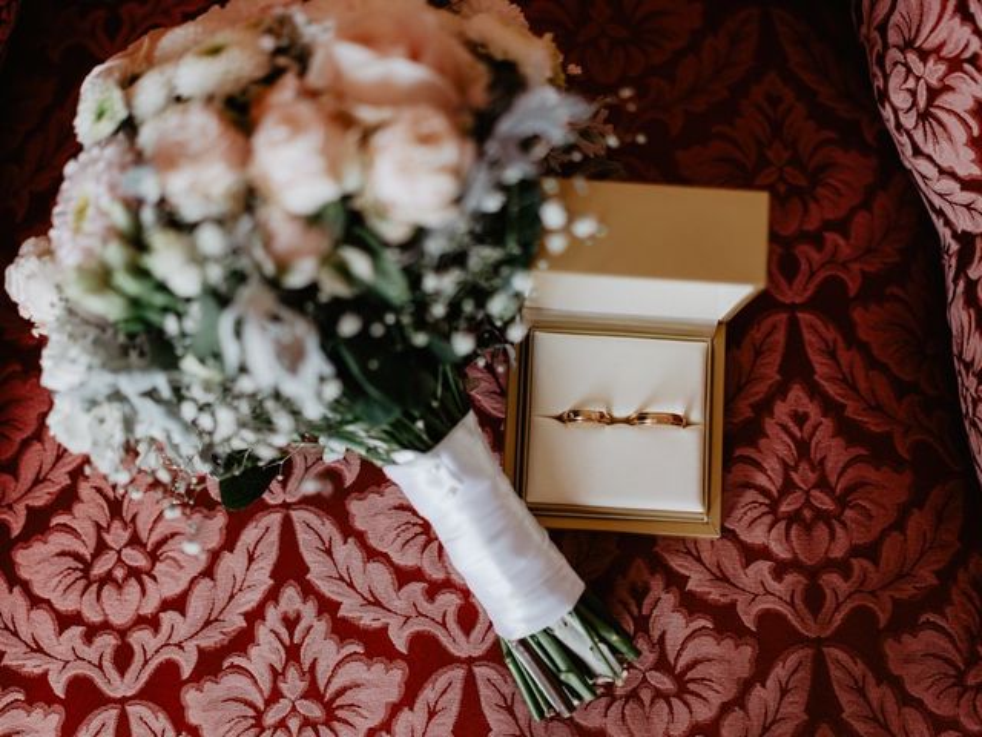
Distance of the cream flower at pixel (301, 151) from the lens (cm)? Answer in JSON.
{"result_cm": 39.8}
In this picture, how far from the camera is the pair of gold rings at pixel (617, 419) (cm)? Answer in JSON.
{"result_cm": 55.9}
What is the depth separation between the spot at (421, 201) and the white satin ribbon wrap at pixel (490, 533), the farther of the two (cm)? Answer in JSON.
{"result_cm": 11.2}
How far does the spot at (781, 467) lie from the point of view of this shot (cm)? Answer in JSON.
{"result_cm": 57.7}
How far off is the spot at (48, 485) from whoever took this picture (cm)? Answer in JSON.
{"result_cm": 57.7}
How much distance separates the camera from the spot at (589, 427) (cm)? Answer in JSON.
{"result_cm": 56.0}
The spot at (421, 201) and the cream flower at pixel (301, 151): distance (cm)? Answer in JSON.
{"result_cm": 3.7}
